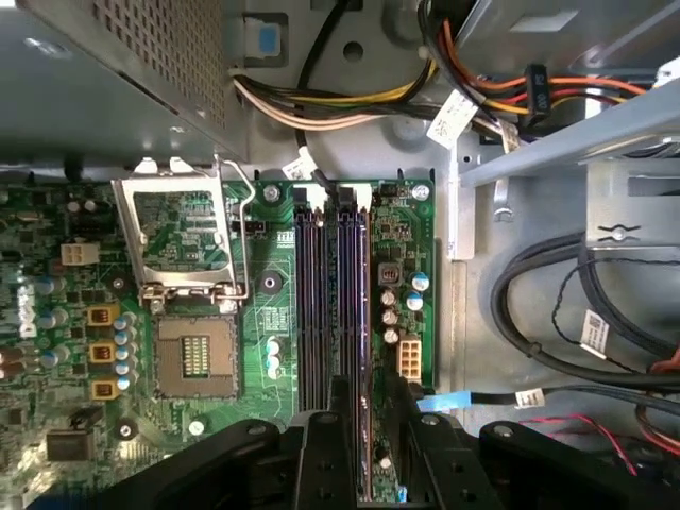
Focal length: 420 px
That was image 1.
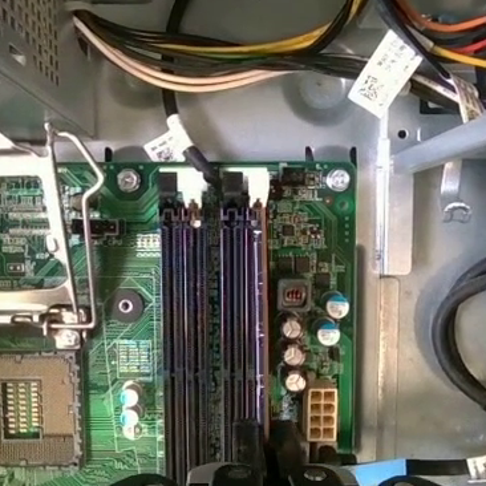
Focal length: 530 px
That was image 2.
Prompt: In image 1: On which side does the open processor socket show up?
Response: left

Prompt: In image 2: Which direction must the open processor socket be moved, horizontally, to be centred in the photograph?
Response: right

